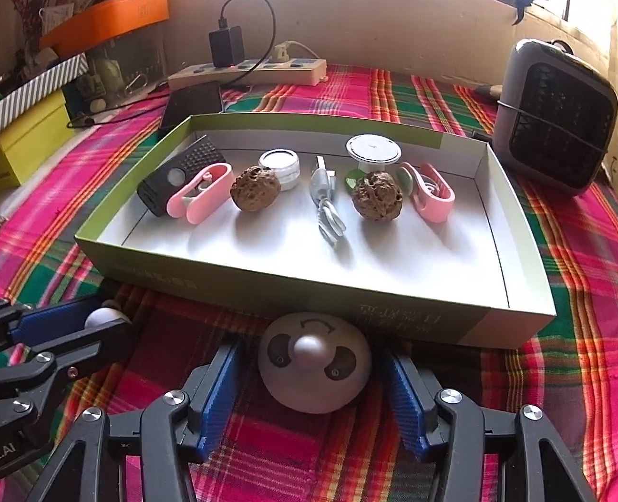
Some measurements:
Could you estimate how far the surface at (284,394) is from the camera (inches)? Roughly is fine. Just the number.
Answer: 4
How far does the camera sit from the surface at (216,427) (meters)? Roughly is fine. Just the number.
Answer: 0.07
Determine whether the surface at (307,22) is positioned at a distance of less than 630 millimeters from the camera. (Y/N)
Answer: Y
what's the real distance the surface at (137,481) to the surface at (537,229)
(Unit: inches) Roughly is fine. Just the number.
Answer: 11
